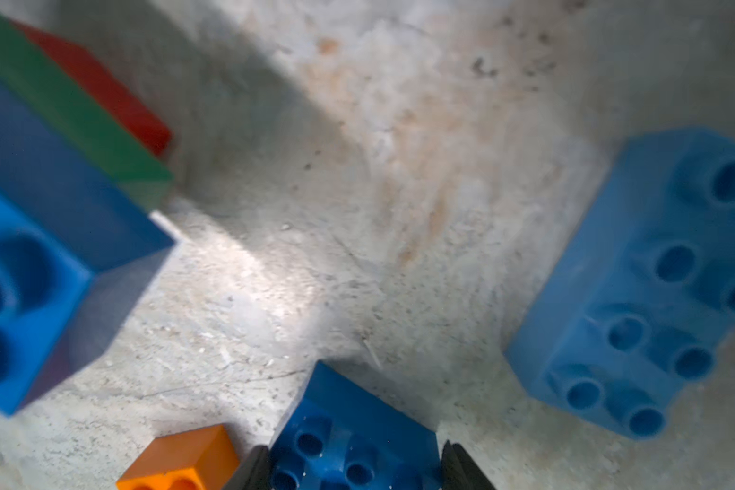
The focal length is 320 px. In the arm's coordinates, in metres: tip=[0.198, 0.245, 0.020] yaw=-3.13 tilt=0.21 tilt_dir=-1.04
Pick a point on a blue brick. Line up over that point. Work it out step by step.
Blue brick: pixel (353, 472)
Spot straight below the gripper: (348, 463)
Offset right in the image ≈ 0.002 m
Offset up in the image ≈ 0.002 m
Image right, in the arm's axes = (cos(yaw), sin(yaw)) = (cos(-3.13), sin(-3.13)) = (-1.000, -0.012)
Image up, in the arm's axes = (-sin(yaw), cos(yaw)) = (0.012, -1.000)
Move = offset right * image right + offset up * image up = 0.002 * (-1.000, -0.012) + 0.002 * (0.012, -1.000) = (-0.002, -0.002) m
New position = tip + move = (0.198, 0.245) + (-0.002, -0.002) = (0.196, 0.243) m
Distance to move = sqrt((-0.002)^2 + (-0.002)^2) = 0.003 m
Already lined up (within 0.02 m)? 0.003 < 0.02, so yes
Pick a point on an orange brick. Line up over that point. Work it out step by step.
Orange brick: pixel (177, 481)
Spot straight below the gripper: (348, 463)
Offset right in the image ≈ -0.056 m
Offset up in the image ≈ -0.012 m
Image right, in the arm's axes = (cos(yaw), sin(yaw)) = (cos(-3.13), sin(-3.13)) = (-1.000, -0.012)
Image up, in the arm's axes = (-sin(yaw), cos(yaw)) = (0.012, -1.000)
Move = offset right * image right + offset up * image up = -0.056 * (-1.000, -0.012) + (-0.012) * (0.012, -1.000) = (0.056, 0.013) m
New position = tip + move = (0.198, 0.245) + (0.056, 0.013) = (0.254, 0.258) m
Distance to move = sqrt(0.056^2 + 0.013^2) = 0.057 m
Already lined up (within 0.02 m)? 0.057 >= 0.02, so no
